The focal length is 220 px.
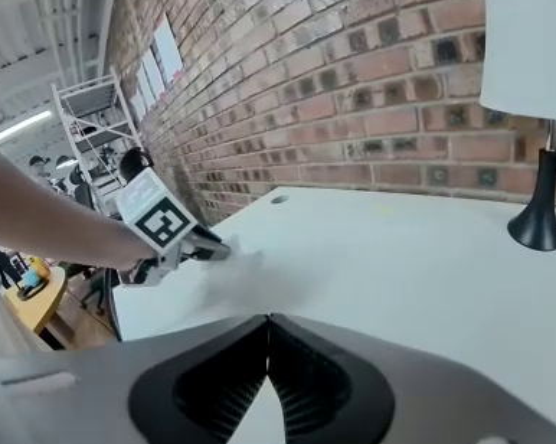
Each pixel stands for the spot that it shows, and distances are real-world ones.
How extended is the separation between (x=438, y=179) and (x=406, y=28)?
0.308m

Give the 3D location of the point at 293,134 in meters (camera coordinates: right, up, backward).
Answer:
(0.047, 0.259, -0.612)

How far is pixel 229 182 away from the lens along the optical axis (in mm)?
1018

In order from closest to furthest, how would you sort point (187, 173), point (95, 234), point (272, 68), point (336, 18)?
point (95, 234) < point (336, 18) < point (272, 68) < point (187, 173)

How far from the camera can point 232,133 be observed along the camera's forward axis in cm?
80.9

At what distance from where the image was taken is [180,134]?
3.816ft

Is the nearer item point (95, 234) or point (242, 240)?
point (95, 234)

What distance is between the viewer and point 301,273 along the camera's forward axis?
34.4 cm

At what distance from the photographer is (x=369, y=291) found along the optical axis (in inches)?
10.66

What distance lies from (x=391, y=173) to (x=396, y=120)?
12.5 centimetres

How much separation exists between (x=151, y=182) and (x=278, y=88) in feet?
1.594

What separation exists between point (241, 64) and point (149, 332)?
756 mm

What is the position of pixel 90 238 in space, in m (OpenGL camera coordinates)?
(-0.215, -0.022, -0.199)

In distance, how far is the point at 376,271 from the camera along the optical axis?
0.976 ft

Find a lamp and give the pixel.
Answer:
[555, 61]

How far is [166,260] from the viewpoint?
26.9 centimetres

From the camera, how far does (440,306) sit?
21.5cm

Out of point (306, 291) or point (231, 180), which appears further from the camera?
point (231, 180)
